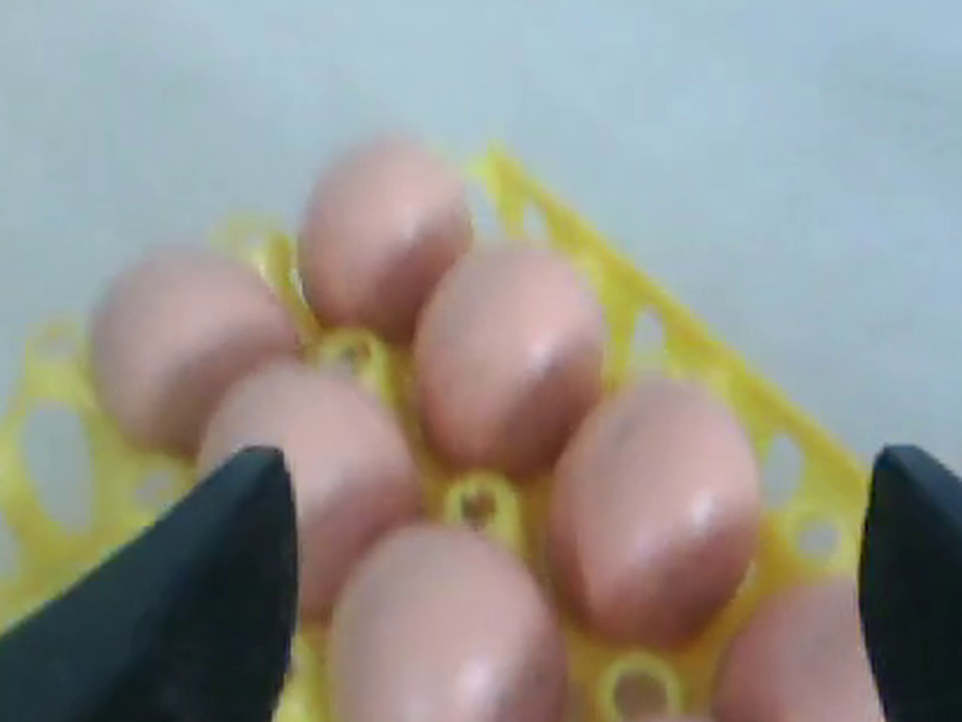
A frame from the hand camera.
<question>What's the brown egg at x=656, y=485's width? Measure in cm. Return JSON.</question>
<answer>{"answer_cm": 4.1}</answer>
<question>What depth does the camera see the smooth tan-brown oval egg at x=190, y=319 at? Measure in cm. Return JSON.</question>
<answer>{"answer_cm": 24.0}</answer>
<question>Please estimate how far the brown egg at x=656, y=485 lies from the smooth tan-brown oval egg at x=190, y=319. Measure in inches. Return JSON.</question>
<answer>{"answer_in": 4.1}</answer>
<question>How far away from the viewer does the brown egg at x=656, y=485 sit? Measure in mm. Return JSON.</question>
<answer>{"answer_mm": 214}</answer>
